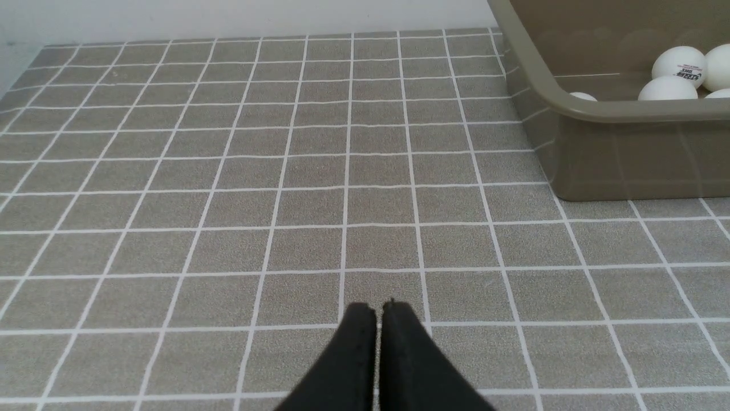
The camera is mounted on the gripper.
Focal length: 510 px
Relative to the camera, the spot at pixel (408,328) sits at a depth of 3.9 inches.
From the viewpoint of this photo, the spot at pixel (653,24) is 17.1 inches away.
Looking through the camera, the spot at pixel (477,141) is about 15.8 inches away.
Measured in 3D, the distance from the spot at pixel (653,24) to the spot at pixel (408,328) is 17.5 inches.
